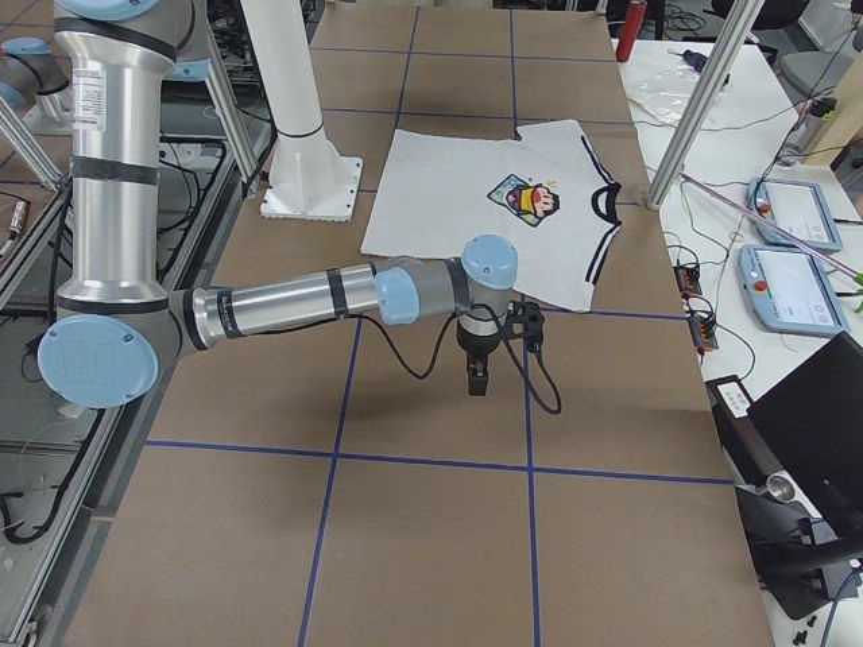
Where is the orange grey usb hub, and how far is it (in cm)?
(688, 279), 137.9 cm
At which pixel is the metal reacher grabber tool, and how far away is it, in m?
(742, 208), 1.562 m
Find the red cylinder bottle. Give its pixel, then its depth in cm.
(633, 22), 198.2 cm
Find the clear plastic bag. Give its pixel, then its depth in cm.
(666, 93), 197.1 cm
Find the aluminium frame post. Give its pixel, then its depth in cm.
(707, 96), 114.0 cm
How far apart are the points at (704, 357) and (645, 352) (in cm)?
21.9
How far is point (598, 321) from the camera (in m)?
1.22
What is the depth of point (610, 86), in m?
1.81
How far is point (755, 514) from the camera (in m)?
1.02
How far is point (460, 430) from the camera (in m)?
1.05
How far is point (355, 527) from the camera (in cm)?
94.4
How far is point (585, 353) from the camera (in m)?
1.17
